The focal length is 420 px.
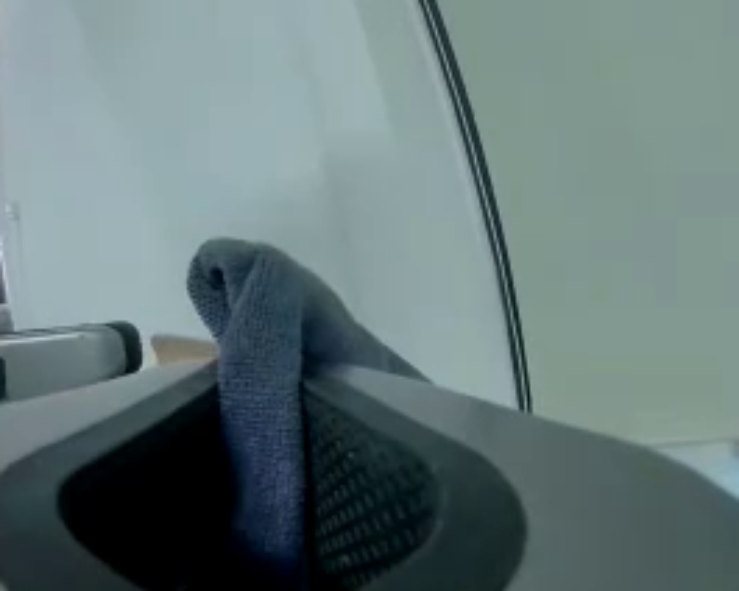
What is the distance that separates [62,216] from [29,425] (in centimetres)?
152.0

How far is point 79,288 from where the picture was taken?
121.7cm

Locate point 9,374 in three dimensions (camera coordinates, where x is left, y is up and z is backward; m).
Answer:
(0.137, -0.042, -0.134)

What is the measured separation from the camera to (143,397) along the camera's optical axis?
0.269ft

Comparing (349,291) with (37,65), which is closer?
(349,291)

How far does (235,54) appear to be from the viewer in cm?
61.0

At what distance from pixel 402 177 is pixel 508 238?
254 mm

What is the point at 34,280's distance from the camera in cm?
153.0

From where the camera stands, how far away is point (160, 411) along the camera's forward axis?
0.080m

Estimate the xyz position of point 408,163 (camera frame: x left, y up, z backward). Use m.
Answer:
(-0.052, 0.158, -0.504)

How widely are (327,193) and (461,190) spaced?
218mm

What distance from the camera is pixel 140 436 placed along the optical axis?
0.238ft

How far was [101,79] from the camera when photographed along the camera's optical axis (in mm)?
873

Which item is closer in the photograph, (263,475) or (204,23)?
(263,475)

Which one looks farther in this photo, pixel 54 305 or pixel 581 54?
pixel 54 305

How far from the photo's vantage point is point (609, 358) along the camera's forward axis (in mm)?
636

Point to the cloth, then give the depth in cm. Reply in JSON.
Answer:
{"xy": [263, 383], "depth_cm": 9.7}

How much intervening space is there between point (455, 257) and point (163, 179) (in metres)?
0.627
